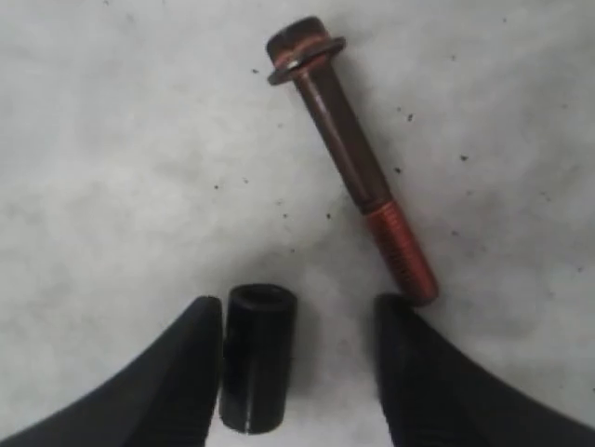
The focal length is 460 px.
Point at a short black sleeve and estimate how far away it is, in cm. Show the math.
Position in the image: (257, 368)
Endpoints: (224, 355), (290, 362)
Span in pixels = sqrt((290 - 224)^2 + (362 - 355)^2) = 66 px
Real span: about 1.7 cm
Depth = focal length * real span / span in pixels = 460 * 1.7 / 66 = 11.8 cm
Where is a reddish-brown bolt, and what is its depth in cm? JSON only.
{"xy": [349, 158], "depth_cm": 10.6}
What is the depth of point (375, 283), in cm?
12.2
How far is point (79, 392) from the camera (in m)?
0.147
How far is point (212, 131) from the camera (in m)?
0.127
